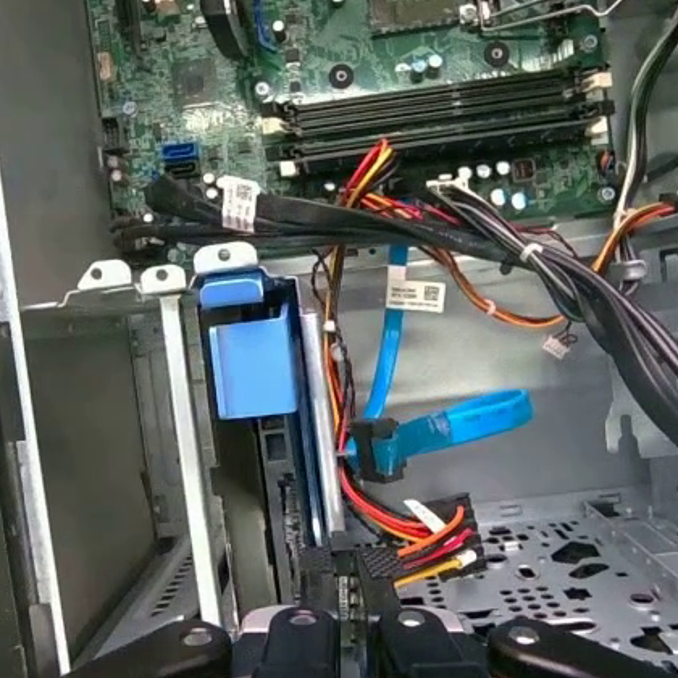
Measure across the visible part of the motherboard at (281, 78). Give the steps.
Physical span ≈ 23.8 cm
Edge pixels: (97, 78), (606, 78)
Apparent span = 606 − 97 = 509 px
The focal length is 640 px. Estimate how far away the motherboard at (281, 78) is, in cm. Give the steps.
Depth = focal length × physical span / apparent span = 640 × 23.8 / 509 = 29.9 cm
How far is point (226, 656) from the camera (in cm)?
10.4
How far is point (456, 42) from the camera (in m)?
0.305
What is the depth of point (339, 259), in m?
0.265
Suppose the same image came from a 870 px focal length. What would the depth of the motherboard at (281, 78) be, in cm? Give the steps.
Depth = focal length × physical span / apparent span = 870 × 23.8 / 509 = 40.7 cm
